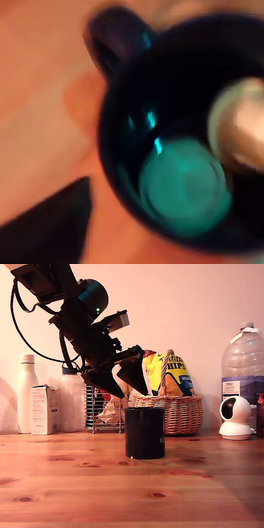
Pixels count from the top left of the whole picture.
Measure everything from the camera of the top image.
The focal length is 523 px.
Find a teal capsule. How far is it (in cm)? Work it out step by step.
Location: (185, 189)
Edges: (149, 152), (220, 222)
Size in pixels = √((220 - 149)² + (222 - 152)²) = 100 px
True size ≈ 3.8 cm
Distance from the camera = focal length · true size / size in pixels = 523 · 3.8 / 100 = 19.9 cm
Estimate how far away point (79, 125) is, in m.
0.262
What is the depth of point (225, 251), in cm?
14.8
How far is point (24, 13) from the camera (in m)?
0.288
